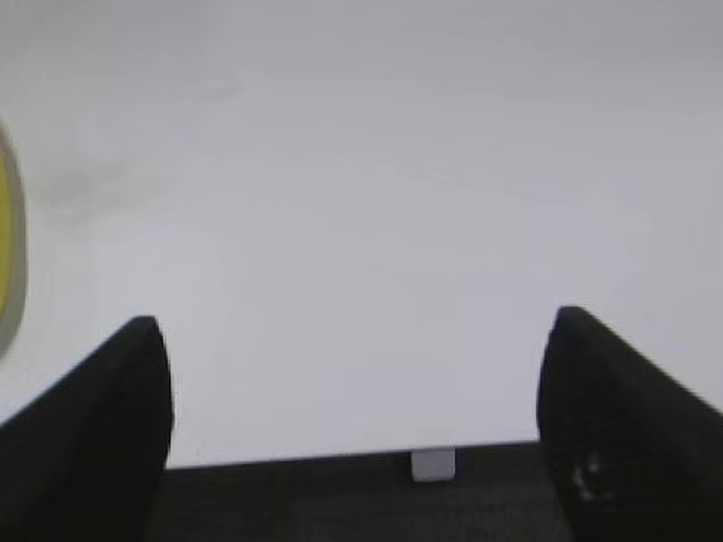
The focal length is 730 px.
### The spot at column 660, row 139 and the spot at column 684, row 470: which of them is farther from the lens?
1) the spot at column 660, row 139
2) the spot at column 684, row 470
1

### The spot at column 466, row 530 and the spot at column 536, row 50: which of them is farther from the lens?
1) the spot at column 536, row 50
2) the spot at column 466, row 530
2

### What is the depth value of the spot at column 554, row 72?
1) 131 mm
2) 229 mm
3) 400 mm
3

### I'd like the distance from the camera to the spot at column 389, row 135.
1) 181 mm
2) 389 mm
2

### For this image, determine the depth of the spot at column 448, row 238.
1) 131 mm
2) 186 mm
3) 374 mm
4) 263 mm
3

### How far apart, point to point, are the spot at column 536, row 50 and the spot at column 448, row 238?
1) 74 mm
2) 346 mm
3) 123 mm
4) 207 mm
3

